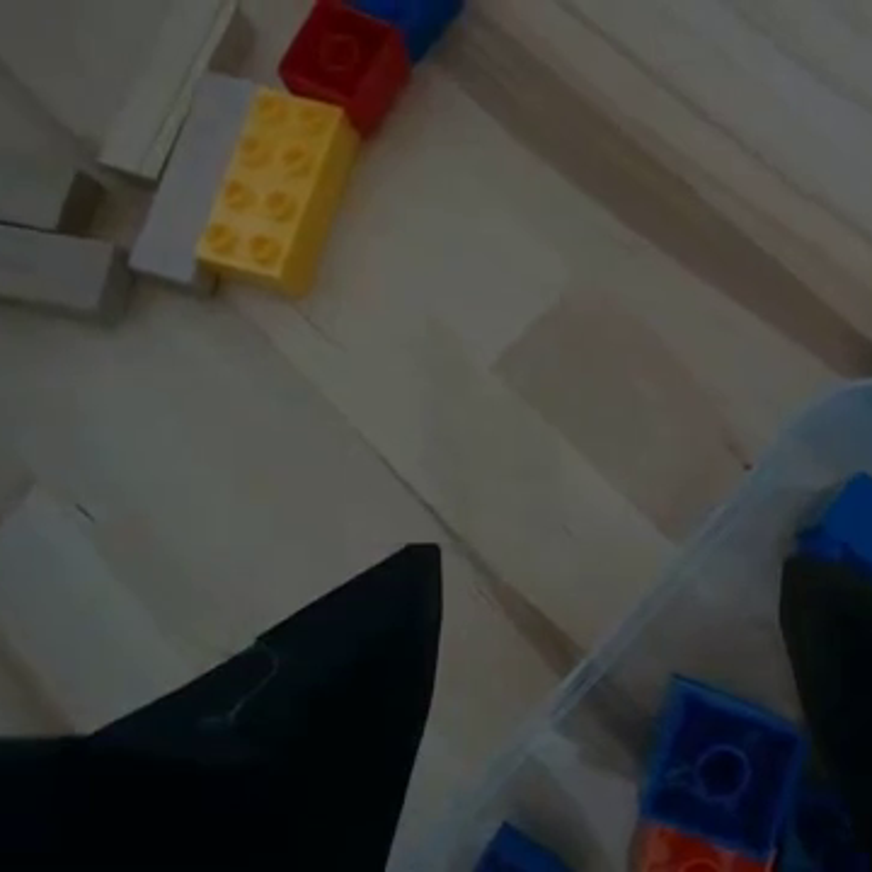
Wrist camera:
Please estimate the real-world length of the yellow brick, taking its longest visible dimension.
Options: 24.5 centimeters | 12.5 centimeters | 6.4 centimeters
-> 6.4 centimeters
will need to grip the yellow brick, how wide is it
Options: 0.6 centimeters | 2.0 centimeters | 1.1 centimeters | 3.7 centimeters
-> 3.7 centimeters
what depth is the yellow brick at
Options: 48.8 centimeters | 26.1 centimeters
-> 26.1 centimeters
